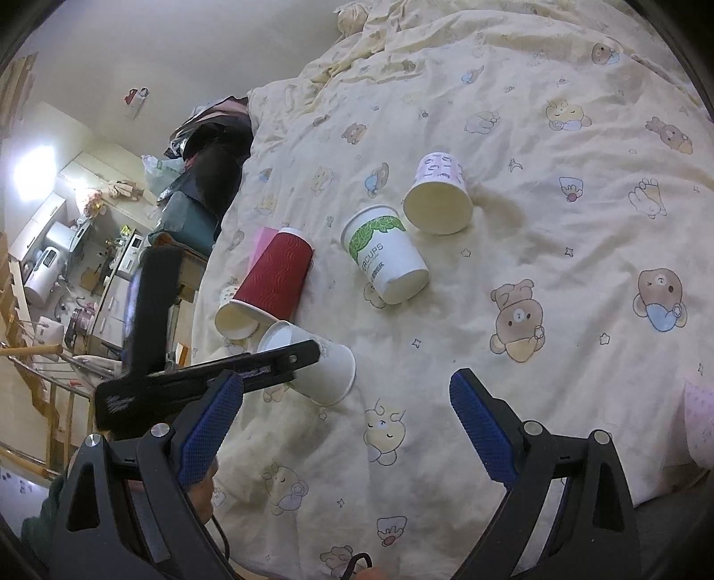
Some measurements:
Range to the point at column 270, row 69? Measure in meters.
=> Maybe 1.108 m.
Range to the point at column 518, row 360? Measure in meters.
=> Maybe 0.175 m.
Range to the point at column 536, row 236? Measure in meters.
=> Maybe 0.199 m.
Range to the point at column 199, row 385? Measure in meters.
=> Maybe 0.132 m.
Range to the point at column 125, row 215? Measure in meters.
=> Maybe 2.231 m.
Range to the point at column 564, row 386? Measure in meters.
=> Maybe 0.139 m.
